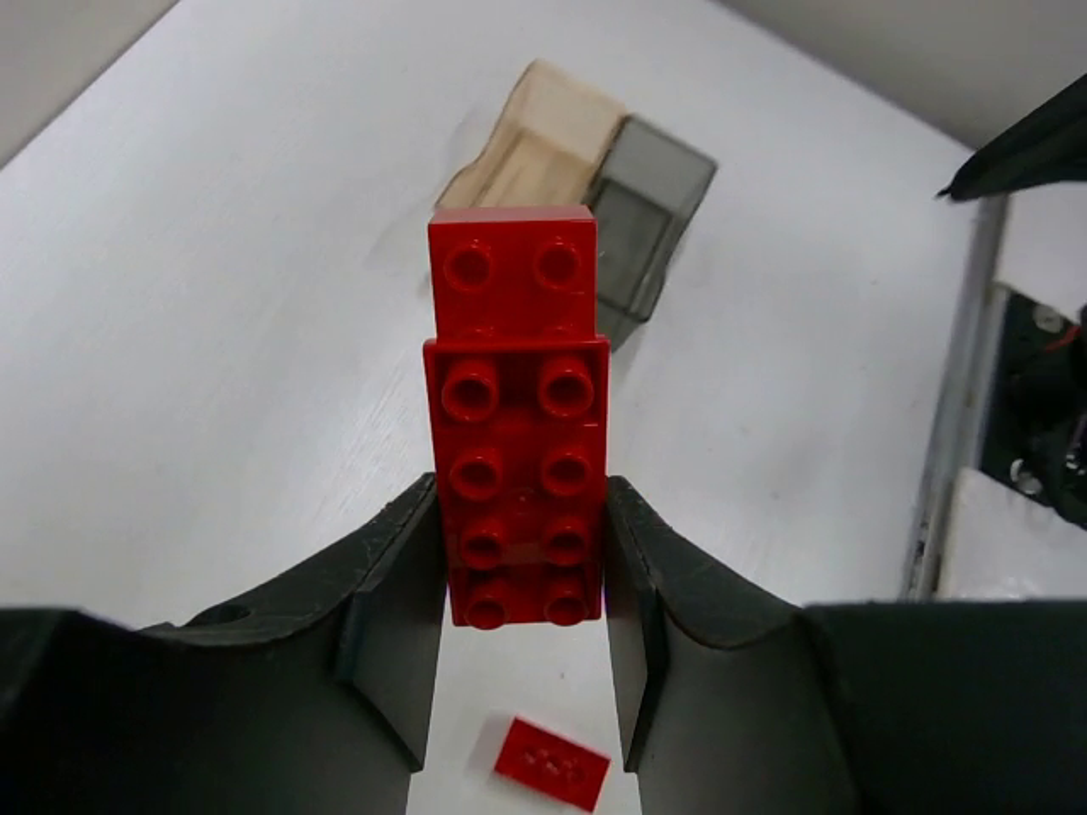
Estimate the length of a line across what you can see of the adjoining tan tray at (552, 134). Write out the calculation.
Physical size ≈ 8.7 cm
Edges: (493, 132), (583, 192)
Size in pixels = √((583 − 493)² + (192 − 132)²) = 108 px
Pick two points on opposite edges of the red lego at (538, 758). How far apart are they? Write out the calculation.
Physical size ≈ 6.5 cm
Edges: (503, 743), (602, 787)
Size in pixels = √((602 − 503)² + (787 − 743)²) = 108 px
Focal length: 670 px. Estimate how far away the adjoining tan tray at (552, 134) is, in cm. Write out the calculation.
Distance from the camera = focal length × physical size / size in pixels = 670 × 8.7 / 108 = 54.0 cm
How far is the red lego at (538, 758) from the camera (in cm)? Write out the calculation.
Distance from the camera = focal length × physical size / size in pixels = 670 × 6.5 / 108 = 40.3 cm
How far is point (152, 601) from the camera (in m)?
0.378
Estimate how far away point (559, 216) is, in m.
0.123
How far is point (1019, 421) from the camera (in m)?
0.570
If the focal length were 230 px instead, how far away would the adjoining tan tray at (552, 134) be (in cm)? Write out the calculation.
Distance from the camera = focal length × physical size / size in pixels = 230 × 8.7 / 108 = 18.5 cm
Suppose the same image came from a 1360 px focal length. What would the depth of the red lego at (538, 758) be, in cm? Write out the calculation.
Distance from the camera = focal length × physical size / size in pixels = 1360 × 6.5 / 108 = 81.9 cm
